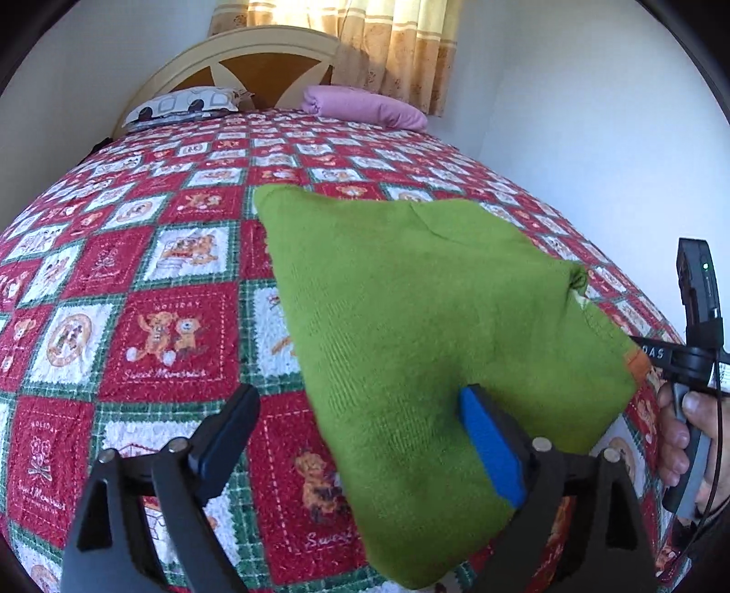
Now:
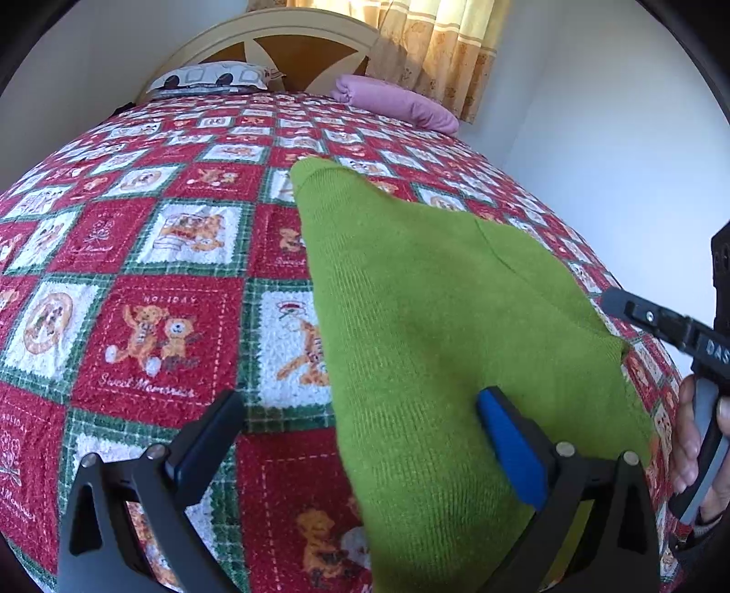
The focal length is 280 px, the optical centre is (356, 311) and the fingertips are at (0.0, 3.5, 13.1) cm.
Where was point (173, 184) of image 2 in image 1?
[165, 211]
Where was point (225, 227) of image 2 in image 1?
[217, 244]
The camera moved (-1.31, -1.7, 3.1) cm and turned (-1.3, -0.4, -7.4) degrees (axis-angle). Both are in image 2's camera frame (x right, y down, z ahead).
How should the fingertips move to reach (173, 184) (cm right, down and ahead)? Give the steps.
In image 1: (165, 211)
Lens distortion: too large to triangulate
Depth by eye ≈ 21.2 cm
Right of the camera ≈ -18.1 cm
Down from the camera ≈ -12.6 cm
Offset = (right, down, depth) - fingertips = (-18.1, -12.6, 21.2) - (0.0, 3.5, 13.1) = (-18.1, -16.1, 8.1) cm
Is that point where the fingertips would close? no
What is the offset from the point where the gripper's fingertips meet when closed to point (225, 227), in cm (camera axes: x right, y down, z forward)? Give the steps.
In image 1: (217, 244)
Lens distortion: too large to triangulate
Depth by eye ≈ 18.9 cm
Right of the camera ≈ -9.9 cm
Down from the camera ≈ -6.3 cm
Offset = (right, down, depth) - fingertips = (-9.9, -6.3, 18.9) - (0.0, 3.5, 13.1) = (-9.9, -9.8, 5.8) cm
Is that point where the fingertips would close? no
